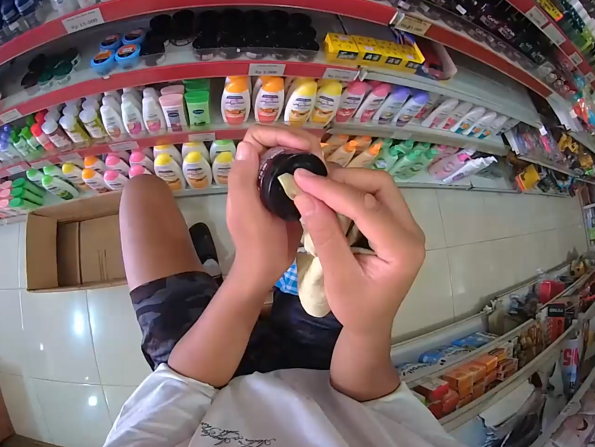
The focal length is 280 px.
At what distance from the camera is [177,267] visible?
408 millimetres

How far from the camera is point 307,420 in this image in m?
0.25

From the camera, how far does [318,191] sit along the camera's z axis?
0.550 ft

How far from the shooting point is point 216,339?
0.27 m

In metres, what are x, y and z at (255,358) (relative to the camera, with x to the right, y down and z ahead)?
(-0.064, 0.211, 0.405)

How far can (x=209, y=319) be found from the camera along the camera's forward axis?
0.27 metres

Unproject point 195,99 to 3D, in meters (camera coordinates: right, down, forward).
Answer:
(-0.228, -0.289, 0.576)

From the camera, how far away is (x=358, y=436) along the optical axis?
0.24 m

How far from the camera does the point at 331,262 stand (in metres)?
0.17

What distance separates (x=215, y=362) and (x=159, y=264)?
19.3 centimetres

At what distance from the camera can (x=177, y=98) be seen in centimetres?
54.9

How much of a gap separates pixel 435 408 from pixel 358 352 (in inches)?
24.16

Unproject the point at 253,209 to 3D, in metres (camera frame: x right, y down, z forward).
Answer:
(-0.029, -0.009, 0.189)

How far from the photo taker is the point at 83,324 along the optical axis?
5.745ft
